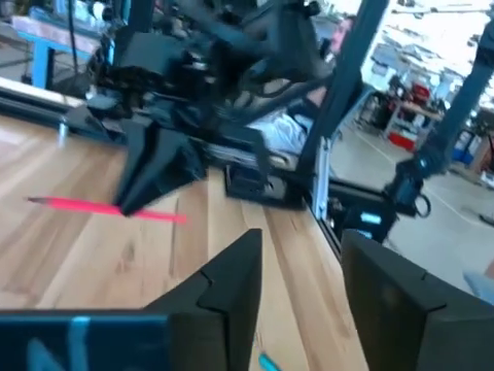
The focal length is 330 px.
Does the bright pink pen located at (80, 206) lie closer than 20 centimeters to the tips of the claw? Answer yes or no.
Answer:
No
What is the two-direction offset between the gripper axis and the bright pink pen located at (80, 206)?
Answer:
23.6 centimeters to the left / 9.4 centimeters down
